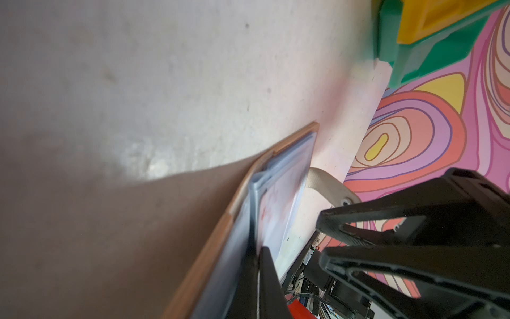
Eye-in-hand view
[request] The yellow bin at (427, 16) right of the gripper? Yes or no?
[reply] Yes.
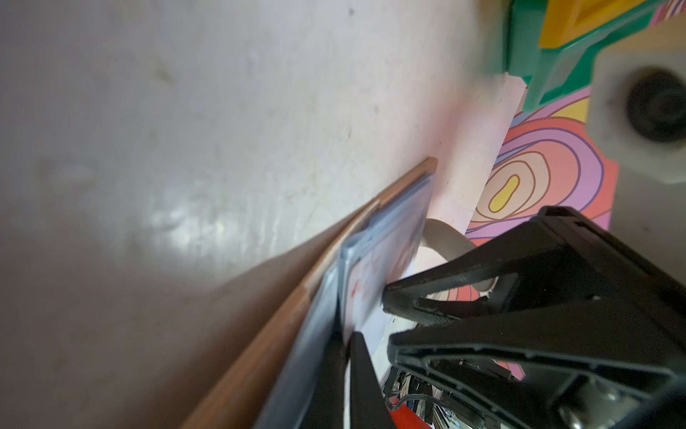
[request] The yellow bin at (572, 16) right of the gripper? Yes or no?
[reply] Yes.
